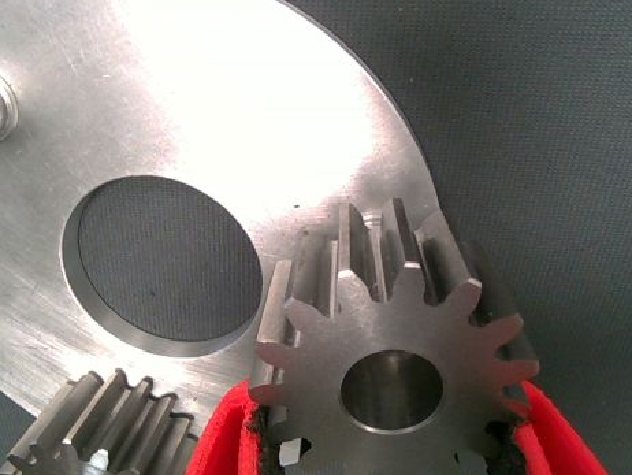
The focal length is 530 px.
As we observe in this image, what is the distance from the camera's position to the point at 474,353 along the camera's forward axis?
7.2 centimetres

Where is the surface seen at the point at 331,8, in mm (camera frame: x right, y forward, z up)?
(3, 108, 46)

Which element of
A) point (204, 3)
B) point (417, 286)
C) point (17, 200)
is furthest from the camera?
point (17, 200)

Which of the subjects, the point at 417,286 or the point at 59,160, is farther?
the point at 59,160

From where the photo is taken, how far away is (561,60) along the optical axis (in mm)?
107

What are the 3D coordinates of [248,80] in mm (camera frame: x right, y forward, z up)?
(-14, 109, 32)

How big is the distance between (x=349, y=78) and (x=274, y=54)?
0.016 m

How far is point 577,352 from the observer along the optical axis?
13.4cm

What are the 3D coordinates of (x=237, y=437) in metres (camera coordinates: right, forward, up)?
(-0.012, 0.079, -0.030)

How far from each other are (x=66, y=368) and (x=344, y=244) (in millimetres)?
107

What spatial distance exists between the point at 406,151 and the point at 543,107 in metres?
0.030

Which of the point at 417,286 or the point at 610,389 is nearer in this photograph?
the point at 417,286

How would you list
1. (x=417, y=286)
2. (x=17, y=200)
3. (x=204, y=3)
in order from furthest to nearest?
(x=17, y=200), (x=204, y=3), (x=417, y=286)

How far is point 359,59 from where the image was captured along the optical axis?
109mm

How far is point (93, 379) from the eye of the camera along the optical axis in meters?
0.145

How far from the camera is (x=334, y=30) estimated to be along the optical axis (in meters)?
0.109

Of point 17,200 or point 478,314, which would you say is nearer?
point 478,314

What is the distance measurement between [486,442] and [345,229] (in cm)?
4.0

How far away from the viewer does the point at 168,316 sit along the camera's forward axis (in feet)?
0.470

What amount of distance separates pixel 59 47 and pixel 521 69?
0.312ft

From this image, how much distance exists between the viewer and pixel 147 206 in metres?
0.129

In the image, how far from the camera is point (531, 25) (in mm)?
105
